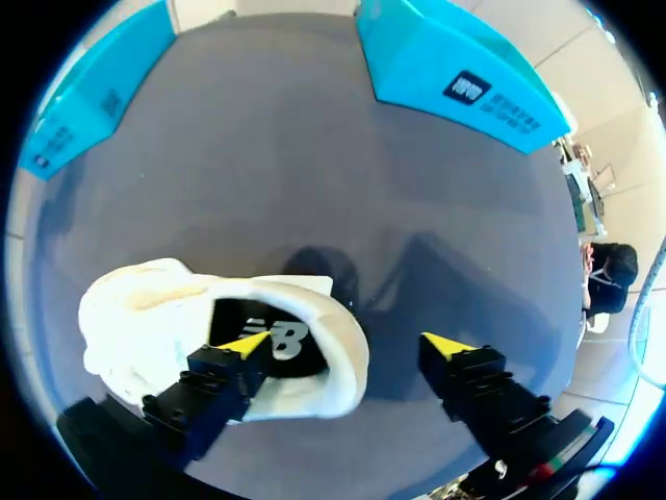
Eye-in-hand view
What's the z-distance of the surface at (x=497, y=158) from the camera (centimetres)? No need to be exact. 28 centimetres
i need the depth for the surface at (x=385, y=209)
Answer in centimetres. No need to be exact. 22 centimetres
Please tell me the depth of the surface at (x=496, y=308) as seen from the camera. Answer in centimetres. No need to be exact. 25 centimetres
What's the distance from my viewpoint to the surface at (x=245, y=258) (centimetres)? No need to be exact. 18 centimetres
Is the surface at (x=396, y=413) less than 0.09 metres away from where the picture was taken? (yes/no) no
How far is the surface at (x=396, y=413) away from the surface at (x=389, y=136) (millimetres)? 325 millimetres
